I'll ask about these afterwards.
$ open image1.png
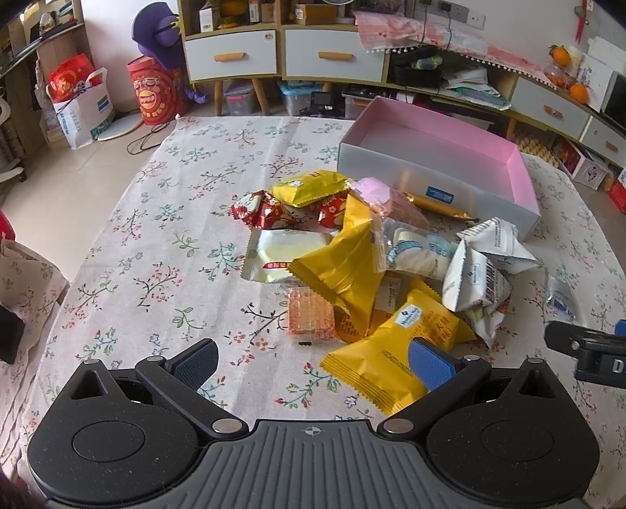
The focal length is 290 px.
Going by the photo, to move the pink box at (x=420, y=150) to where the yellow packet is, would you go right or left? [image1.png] left
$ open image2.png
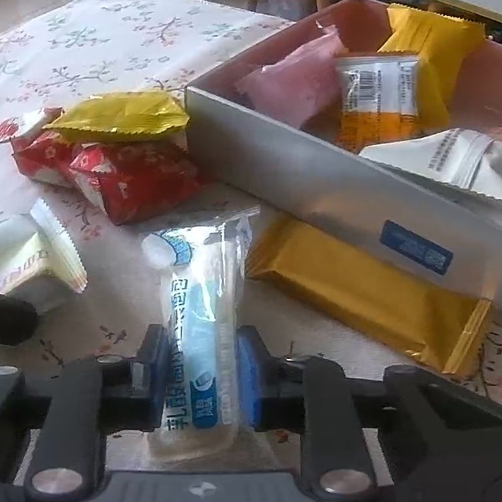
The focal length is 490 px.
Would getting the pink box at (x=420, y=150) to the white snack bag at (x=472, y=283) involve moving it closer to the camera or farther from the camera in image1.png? closer
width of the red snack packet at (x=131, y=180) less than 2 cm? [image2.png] Nope.
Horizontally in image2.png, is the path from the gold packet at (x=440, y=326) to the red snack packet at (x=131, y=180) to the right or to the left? left
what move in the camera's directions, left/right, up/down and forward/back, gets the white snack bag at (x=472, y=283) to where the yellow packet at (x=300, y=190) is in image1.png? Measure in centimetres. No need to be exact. left: 13 / up: 8 / forward: 6
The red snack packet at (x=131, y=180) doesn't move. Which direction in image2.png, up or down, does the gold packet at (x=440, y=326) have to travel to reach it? up
